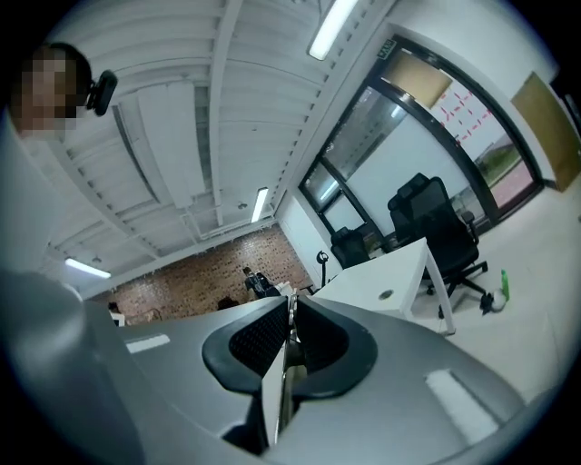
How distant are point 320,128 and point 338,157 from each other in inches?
23.85

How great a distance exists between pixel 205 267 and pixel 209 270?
0.113 metres

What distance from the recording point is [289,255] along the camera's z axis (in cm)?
385.5

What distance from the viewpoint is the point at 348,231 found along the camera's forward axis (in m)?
1.735

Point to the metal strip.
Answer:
(275, 386)

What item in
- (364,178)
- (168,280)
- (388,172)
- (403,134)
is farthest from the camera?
(168,280)

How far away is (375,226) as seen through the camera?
6.840ft

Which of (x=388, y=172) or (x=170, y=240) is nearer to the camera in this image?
(x=388, y=172)

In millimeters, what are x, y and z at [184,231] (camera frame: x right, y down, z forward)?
(-2412, 32, 2647)

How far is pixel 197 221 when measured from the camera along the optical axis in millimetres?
2643

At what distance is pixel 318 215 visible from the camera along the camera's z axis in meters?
3.039

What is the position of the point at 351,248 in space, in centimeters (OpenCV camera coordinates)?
(80.2, 24.6, 169.5)

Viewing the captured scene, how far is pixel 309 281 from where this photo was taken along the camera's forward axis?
3.700 m

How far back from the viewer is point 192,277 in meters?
2.677

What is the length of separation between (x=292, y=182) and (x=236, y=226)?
5.880 ft

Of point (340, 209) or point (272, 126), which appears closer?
point (272, 126)

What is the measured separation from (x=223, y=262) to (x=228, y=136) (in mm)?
2714

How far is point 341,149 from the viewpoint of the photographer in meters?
2.099
